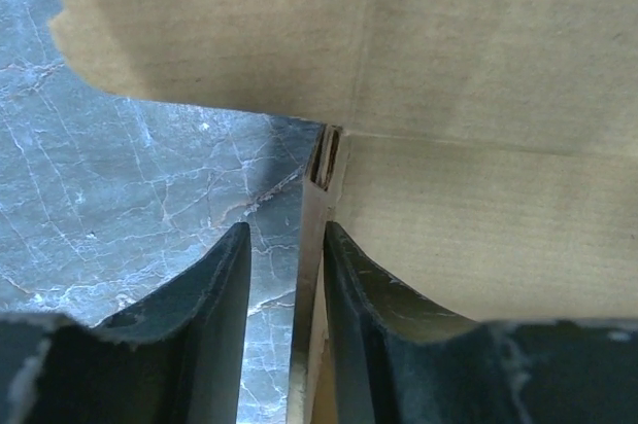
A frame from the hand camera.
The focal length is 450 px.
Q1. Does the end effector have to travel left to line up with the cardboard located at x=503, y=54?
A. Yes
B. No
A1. B.

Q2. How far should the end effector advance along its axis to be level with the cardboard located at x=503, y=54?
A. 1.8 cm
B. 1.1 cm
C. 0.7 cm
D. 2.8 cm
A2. D.

